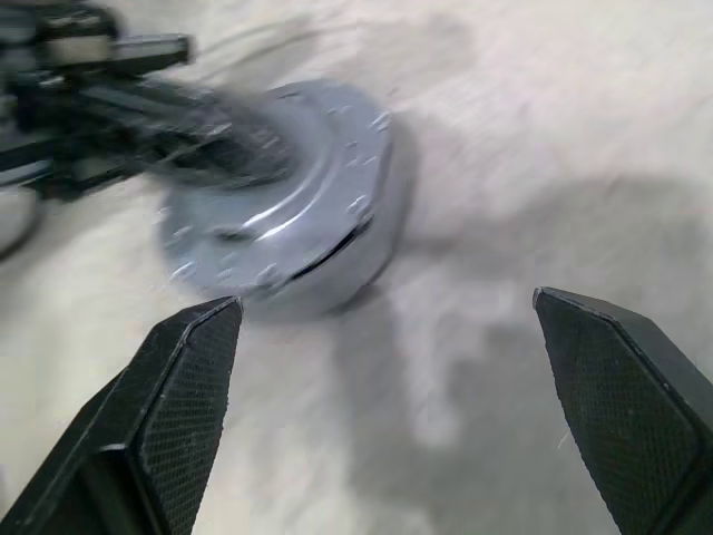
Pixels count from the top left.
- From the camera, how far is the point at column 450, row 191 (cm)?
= 20.6
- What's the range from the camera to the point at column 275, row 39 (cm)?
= 31.7
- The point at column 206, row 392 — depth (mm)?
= 77
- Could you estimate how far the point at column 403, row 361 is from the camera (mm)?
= 176
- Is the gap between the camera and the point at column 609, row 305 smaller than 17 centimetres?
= yes
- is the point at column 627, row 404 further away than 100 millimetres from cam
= no
